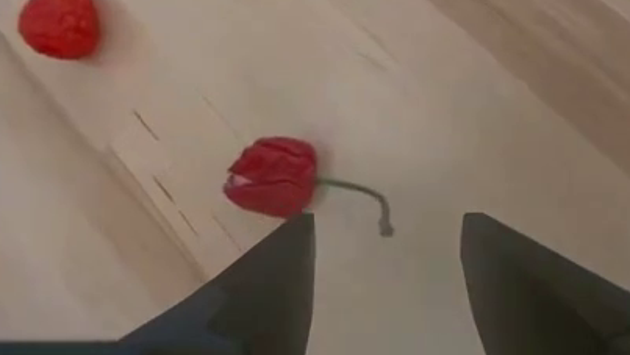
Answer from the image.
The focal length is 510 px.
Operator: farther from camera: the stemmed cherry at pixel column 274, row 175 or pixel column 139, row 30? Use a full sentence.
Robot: Of the stemmed cherry at pixel column 274, row 175 and pixel column 139, row 30, the more distant from the viewpoint is pixel column 139, row 30.
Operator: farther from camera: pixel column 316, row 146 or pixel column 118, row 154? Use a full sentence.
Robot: Of pixel column 316, row 146 and pixel column 118, row 154, the more distant from the viewpoint is pixel column 118, row 154.
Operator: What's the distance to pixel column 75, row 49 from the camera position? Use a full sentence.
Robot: The estimated depth of pixel column 75, row 49 from the camera is 17.2 centimetres.
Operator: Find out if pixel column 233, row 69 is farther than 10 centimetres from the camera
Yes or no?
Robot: Yes.
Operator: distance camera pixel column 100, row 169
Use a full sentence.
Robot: Pixel column 100, row 169 has a depth from the camera of 18.7 centimetres.
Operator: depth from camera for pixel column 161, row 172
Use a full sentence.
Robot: Pixel column 161, row 172 has a depth from the camera of 17.7 centimetres.
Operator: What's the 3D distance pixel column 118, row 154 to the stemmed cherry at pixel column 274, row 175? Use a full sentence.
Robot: The 3D distance between pixel column 118, row 154 and the stemmed cherry at pixel column 274, row 175 comes to 7.1 centimetres.
